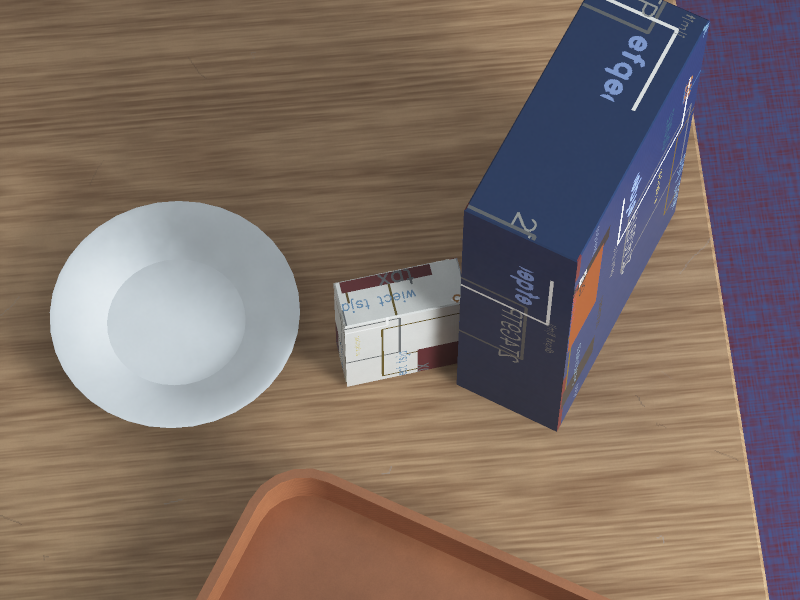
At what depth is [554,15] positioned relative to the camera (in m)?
1.804

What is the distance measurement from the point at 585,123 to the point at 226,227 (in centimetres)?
28.5

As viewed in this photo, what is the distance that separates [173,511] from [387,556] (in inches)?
4.79

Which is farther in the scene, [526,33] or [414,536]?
[526,33]

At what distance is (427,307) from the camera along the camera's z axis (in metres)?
1.633

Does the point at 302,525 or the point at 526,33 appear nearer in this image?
the point at 302,525

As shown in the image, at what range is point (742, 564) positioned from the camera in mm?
1656

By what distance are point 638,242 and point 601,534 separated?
6.39 inches

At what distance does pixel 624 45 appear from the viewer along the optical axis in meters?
1.543

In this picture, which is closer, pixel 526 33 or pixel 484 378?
pixel 484 378

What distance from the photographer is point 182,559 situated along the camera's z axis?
1.657 meters

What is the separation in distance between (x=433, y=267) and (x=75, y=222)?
23.2 centimetres

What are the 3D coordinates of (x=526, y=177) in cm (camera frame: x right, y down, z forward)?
(6.3, -6.1, 151.1)

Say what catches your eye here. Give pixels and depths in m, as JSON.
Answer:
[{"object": "box", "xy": [576, 203], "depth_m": 1.504}]

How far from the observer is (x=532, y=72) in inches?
70.36

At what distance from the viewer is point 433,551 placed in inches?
65.19

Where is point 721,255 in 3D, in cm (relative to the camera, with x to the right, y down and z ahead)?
(26.3, -3.6, 246.6)

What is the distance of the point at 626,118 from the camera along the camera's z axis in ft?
5.003
